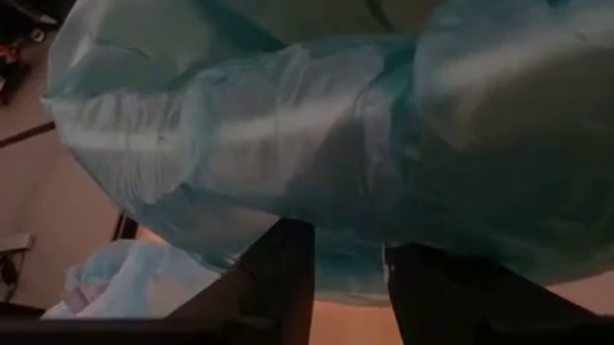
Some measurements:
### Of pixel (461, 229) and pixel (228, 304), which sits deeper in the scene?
pixel (461, 229)

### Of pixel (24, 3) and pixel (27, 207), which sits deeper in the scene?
pixel (24, 3)

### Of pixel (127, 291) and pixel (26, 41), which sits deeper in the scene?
pixel (26, 41)

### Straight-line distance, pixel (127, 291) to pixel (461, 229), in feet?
0.9

